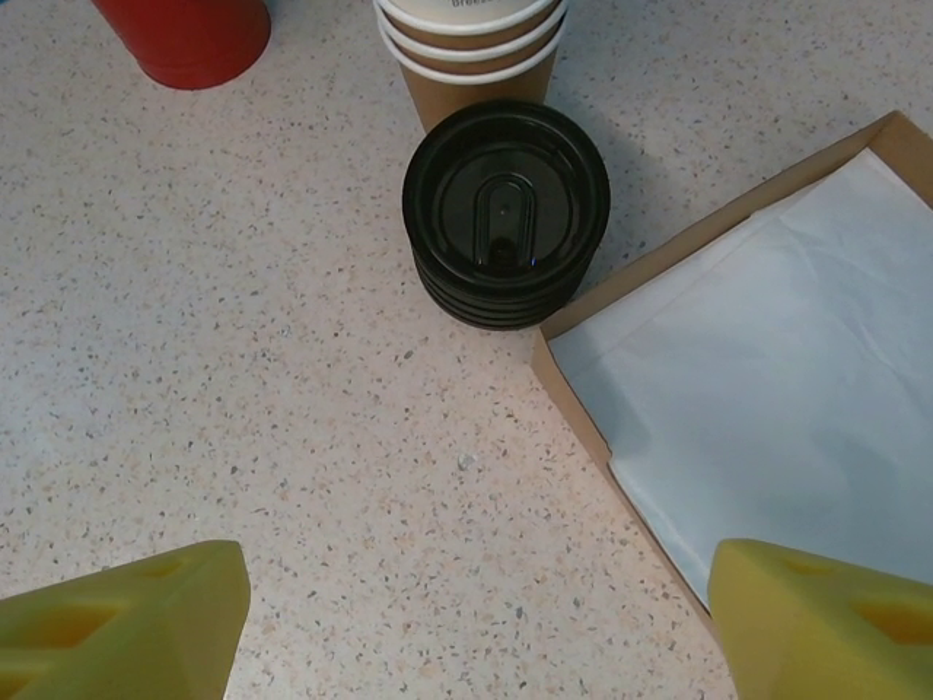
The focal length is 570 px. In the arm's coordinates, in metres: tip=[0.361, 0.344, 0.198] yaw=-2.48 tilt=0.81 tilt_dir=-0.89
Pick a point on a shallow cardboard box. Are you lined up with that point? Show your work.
Shallow cardboard box: pixel (892, 137)
Spot straight below the gripper: (485, 565)
Offset right in the image ≈ 0.203 m
Offset up in the image ≈ 0.193 m
Image right, in the arm's axes = (cos(yaw), sin(yaw)) = (cos(-2.48), sin(-2.48)) = (-0.789, -0.614)
Image up, in the arm's axes = (-sin(yaw), cos(yaw)) = (0.614, -0.789)
Move = offset right × image right + offset up × image up = 0.203 × (-0.789, -0.614) + 0.193 × (0.614, -0.789) = (-0.042, -0.277) m
New position = tip + move = (0.361, 0.344) + (-0.042, -0.277) = (0.319, 0.067) m
Distance to move = √((-0.042)² + (-0.277)²) = 0.280 m
Lined up (within 0.02 m)? 0.280 ≥ 0.02, so no
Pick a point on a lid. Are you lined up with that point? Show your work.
Lid: pixel (506, 181)
Spot straight below the gripper: (485, 565)
Offset right in the image ≈ 0.013 m
Offset up in the image ≈ 0.167 m
Image right, in the arm's axes = (cos(yaw), sin(yaw)) = (cos(-2.48), sin(-2.48)) = (-0.789, -0.614)
Image up, in the arm's axes = (-sin(yaw), cos(yaw)) = (0.614, -0.789)
Move = offset right × image right + offset up × image up = 0.013 × (-0.789, -0.614) + 0.167 × (0.614, -0.789) = (0.092, -0.140) m
New position = tip + move = (0.361, 0.344) + (0.092, -0.140) = (0.453, 0.204) m
Distance to move = √(0.092² + (-0.140)²) = 0.168 m
Lined up (within 0.02 m)? 0.168 ≥ 0.02, so no
